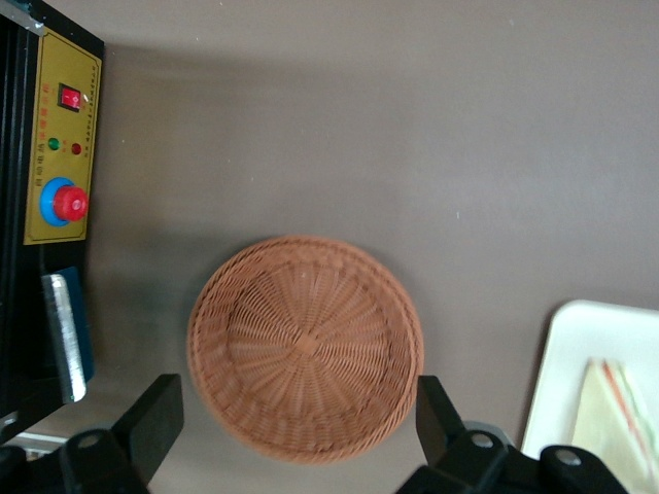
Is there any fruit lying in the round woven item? No, the round woven item is empty.
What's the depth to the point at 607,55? 46.5 centimetres.
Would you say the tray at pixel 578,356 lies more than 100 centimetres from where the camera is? No.
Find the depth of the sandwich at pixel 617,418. 51.8 centimetres.
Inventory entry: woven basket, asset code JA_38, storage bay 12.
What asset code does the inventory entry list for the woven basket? The asset code listed is JA_38.
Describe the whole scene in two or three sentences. A round, woven, reddish-brown basket sits on a plain grey surface, with two black gripper fingers reaching in from the bottom edge. At the upper left is a black device with a yellow control panel carrying a red push button and other small controls. At the right edge, a white tray holds a pale wedge-shaped item that looks like a sandwich.
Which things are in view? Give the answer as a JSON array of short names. ["woven basket", "black device with yellow control panel", "white tray", "sandwich-like wedge", "black gripper fingers", "grey surface"]
